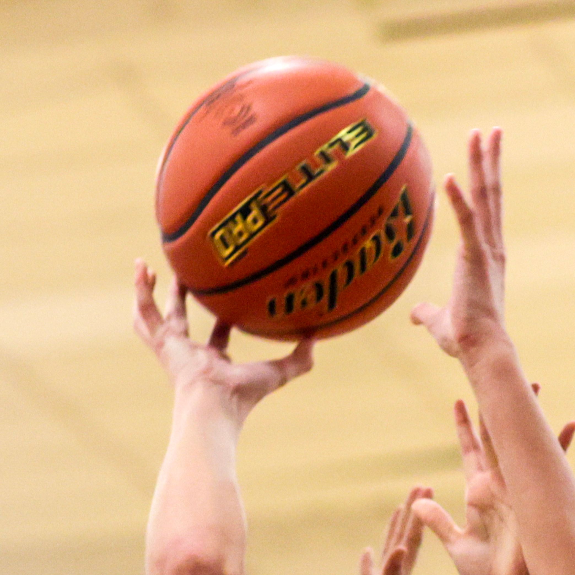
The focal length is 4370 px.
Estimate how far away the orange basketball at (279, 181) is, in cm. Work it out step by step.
Edge pixels: (295, 57), (295, 339)
Physical size ≈ 30.3 cm
Apparent size = 339 − 57 = 282 px
Depth = focal length × physical size / apparent size = 4370 × 30.3 / 282 = 469.5 cm
